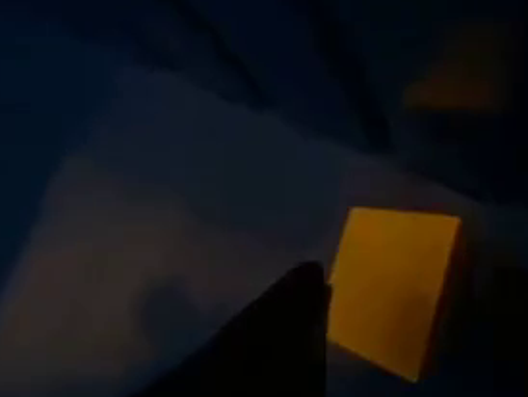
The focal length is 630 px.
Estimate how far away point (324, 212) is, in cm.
15.3
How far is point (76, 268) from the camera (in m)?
0.165
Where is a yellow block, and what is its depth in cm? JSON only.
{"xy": [397, 247], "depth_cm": 13.3}
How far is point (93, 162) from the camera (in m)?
0.175
